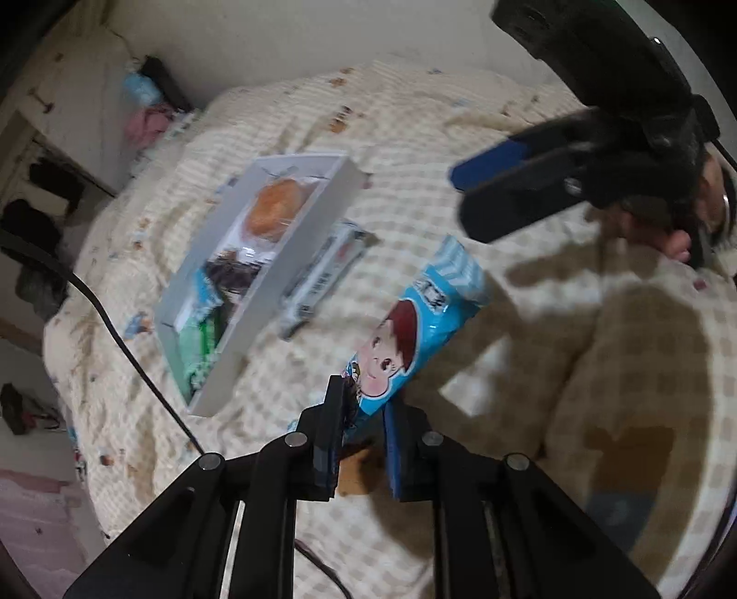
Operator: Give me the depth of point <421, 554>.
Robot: 93 mm, roughly.
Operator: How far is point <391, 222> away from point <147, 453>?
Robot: Close to 371 mm.
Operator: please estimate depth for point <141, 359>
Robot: Roughly 285 mm from the viewpoint.
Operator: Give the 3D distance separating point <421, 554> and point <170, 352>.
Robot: It's about 316 mm.
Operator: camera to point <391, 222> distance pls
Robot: It's roughly 192 mm from the lens.
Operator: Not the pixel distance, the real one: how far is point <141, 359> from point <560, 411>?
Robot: It comes to 423 mm.
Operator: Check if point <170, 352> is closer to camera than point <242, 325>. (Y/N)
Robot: N
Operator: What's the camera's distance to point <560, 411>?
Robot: Approximately 100 mm.
